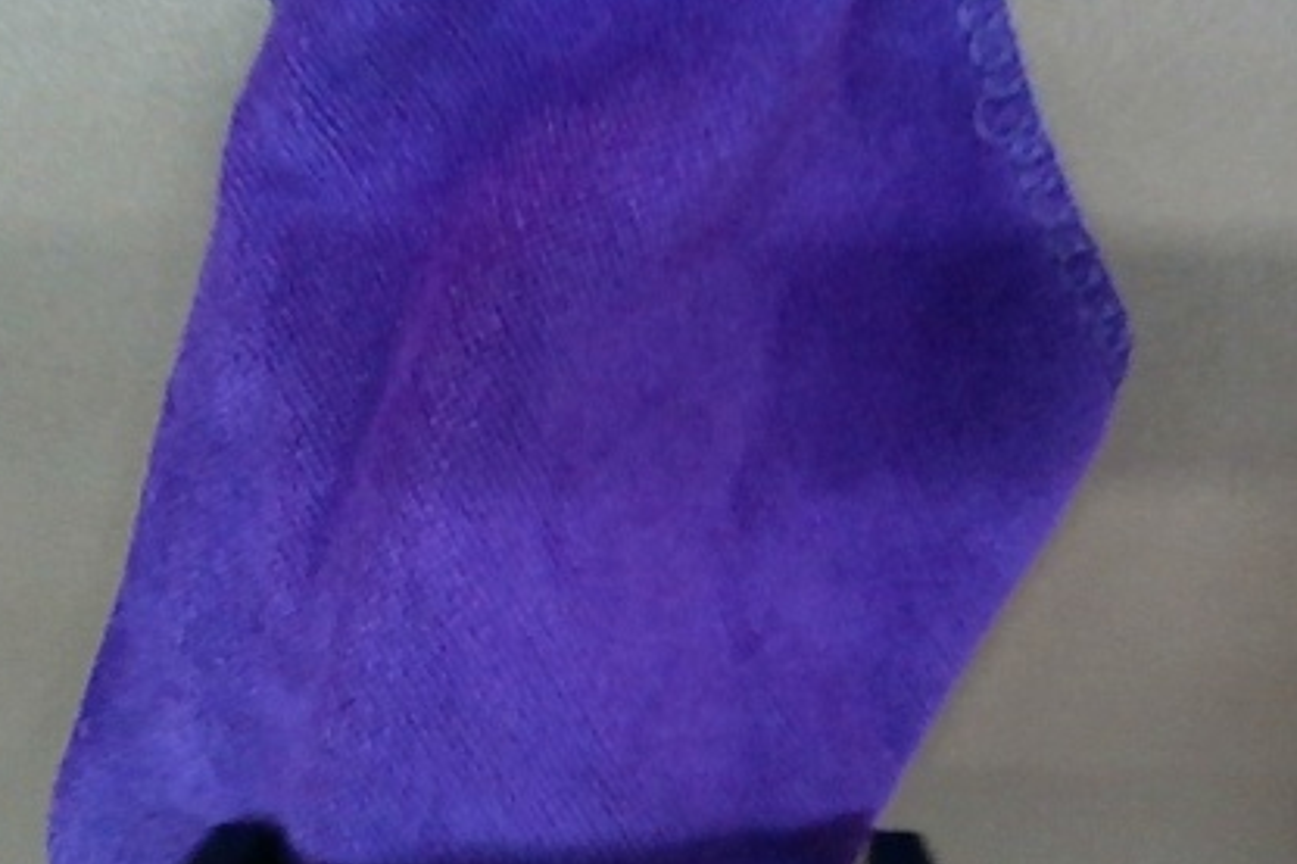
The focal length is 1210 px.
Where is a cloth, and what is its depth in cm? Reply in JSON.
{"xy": [587, 400], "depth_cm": 13.0}
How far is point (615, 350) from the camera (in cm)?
13.0
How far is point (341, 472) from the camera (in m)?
0.14
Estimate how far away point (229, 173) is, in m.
0.14
